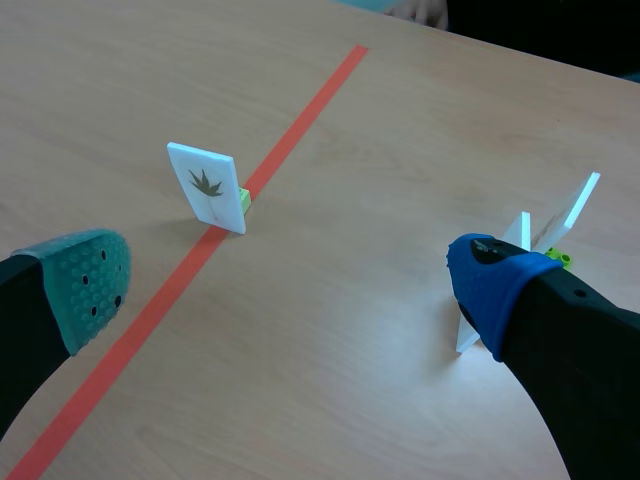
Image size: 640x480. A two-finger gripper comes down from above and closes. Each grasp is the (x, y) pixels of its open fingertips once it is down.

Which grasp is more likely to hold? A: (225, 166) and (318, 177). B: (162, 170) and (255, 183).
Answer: B

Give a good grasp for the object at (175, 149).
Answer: [[164, 165], [253, 191]]

